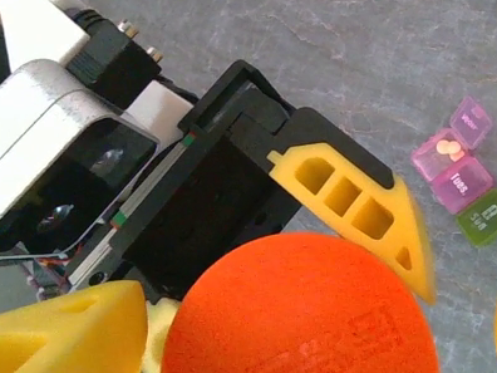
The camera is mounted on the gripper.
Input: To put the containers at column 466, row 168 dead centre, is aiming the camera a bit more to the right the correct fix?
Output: yes
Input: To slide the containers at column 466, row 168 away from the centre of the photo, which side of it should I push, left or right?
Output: left
